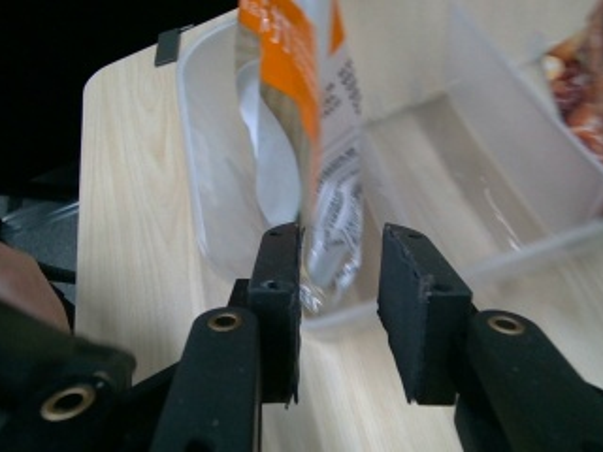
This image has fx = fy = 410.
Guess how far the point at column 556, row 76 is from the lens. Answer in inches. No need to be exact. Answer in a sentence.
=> From the lens, the point at column 556, row 76 is about 9 in away.
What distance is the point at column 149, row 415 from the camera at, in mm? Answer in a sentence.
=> The depth of the point at column 149, row 415 is 60 mm.
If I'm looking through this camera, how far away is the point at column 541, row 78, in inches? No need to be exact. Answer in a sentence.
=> From the lens, the point at column 541, row 78 is about 10 in away.
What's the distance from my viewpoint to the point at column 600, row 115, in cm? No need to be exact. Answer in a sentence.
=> The point at column 600, row 115 is at a depth of 19 cm.
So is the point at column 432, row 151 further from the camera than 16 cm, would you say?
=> yes
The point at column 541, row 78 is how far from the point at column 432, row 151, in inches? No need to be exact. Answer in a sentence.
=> From the point at column 432, row 151 to the point at column 541, row 78 it is 3 in.
